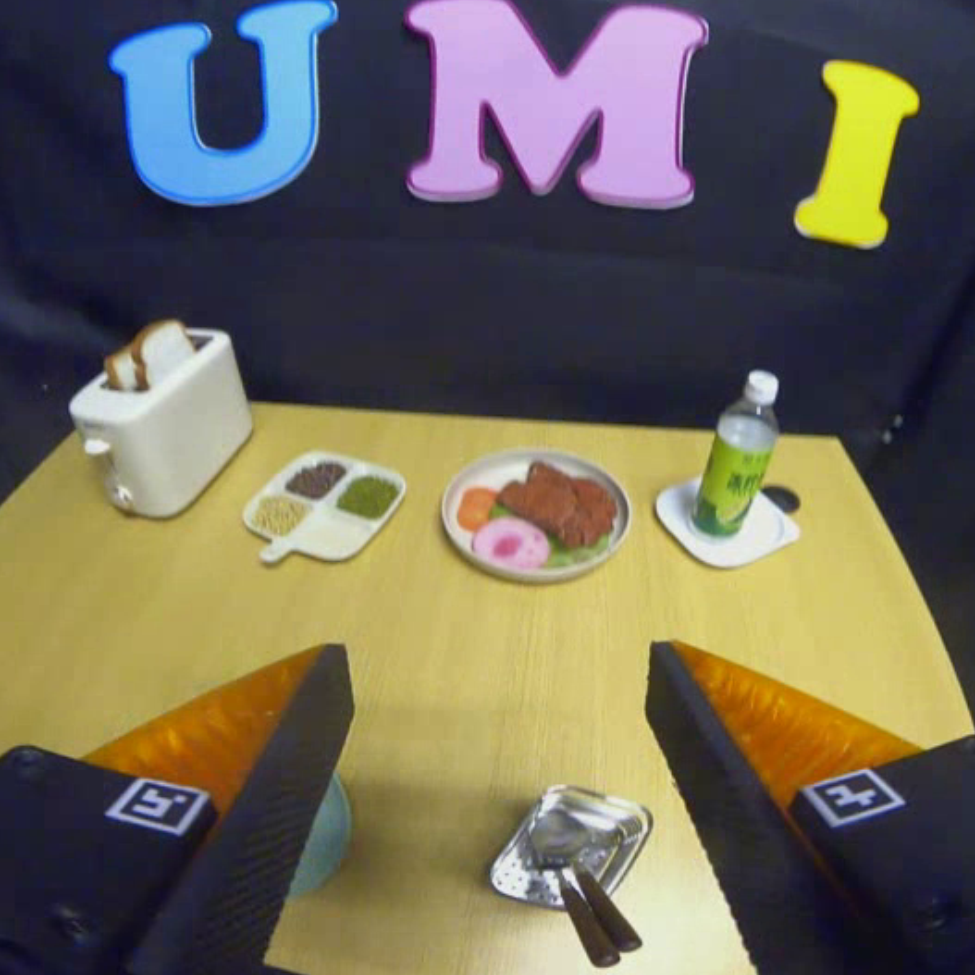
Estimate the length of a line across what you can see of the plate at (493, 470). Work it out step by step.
Physical size ≈ 20.2 cm
Opposite edges: (443, 515), (631, 515)
Apparent size = 631 - 443 = 188 px
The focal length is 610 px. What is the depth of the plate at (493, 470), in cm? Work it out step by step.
Depth = focal length * physical size / apparent size = 610 * 20.2 / 188 = 65.5 cm
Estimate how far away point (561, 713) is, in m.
0.435
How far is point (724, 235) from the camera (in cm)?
70.3
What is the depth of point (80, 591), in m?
0.532
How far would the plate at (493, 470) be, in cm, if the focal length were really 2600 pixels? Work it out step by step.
Depth = focal length * physical size / apparent size = 2600 * 20.2 / 188 = 279.4 cm
